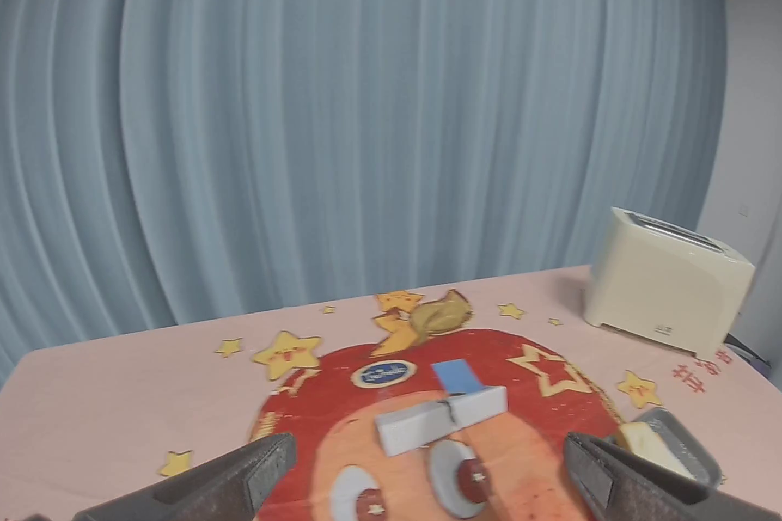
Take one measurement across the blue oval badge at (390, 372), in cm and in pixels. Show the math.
True size: about 7.0 cm
Edge pixels: (352, 380), (416, 367)
Size in the image = sqrt((416 - 352)^2 + (380 - 367)^2) = 65 px
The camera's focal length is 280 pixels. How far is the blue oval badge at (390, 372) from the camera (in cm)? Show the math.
Depth = focal length * true size / size in the image = 280 * 7.0 / 65 = 30.2 cm
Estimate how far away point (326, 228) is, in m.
0.83
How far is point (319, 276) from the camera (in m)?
0.91
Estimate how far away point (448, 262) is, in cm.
105.0
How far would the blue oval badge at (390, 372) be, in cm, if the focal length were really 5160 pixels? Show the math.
Depth = focal length * true size / size in the image = 5160 * 7.0 / 65 = 555.7 cm
